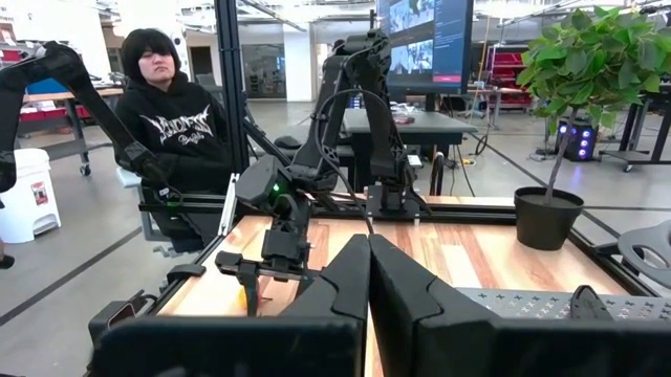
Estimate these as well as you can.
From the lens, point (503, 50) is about 4.9 meters away.
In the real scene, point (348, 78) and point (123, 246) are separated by 2.4 meters, point to point.
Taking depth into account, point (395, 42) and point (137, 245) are 2.2 meters apart.
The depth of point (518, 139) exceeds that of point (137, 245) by 2.9 meters.
